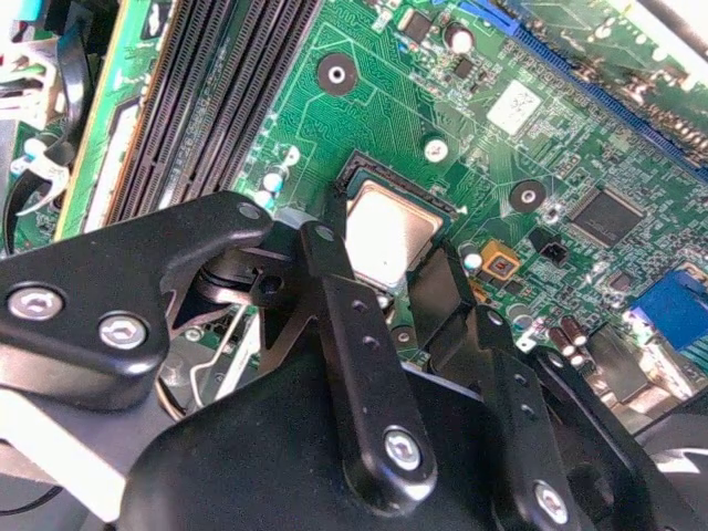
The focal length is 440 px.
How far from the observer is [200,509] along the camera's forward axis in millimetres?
51

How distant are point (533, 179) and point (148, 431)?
134mm

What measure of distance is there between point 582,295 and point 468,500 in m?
0.130

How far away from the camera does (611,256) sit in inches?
6.41

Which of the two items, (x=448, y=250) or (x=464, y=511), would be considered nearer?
(x=464, y=511)

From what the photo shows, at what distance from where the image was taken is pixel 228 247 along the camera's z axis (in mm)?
96

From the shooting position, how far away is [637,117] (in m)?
0.123

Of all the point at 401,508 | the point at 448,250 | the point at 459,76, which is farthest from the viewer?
the point at 448,250

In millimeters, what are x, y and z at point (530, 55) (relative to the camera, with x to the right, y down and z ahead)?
(52, -60, 126)

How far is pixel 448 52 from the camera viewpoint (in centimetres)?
12.7

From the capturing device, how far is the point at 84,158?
10.8 cm

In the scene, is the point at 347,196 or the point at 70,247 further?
the point at 347,196

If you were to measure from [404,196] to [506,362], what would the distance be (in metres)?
0.067

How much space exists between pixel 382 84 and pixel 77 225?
0.324 ft

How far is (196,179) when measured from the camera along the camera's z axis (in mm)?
145

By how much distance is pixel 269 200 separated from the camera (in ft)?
0.489

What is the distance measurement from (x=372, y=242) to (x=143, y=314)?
95mm

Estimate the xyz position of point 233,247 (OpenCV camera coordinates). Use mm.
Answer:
(-27, -4, 98)

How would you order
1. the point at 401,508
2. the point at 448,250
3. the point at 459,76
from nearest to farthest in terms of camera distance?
the point at 401,508 → the point at 459,76 → the point at 448,250

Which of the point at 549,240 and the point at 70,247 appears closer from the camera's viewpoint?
the point at 70,247

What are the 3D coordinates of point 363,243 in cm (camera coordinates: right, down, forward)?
(0.4, -0.7, 15.4)

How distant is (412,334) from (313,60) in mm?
112

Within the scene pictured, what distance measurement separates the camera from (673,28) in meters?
0.059
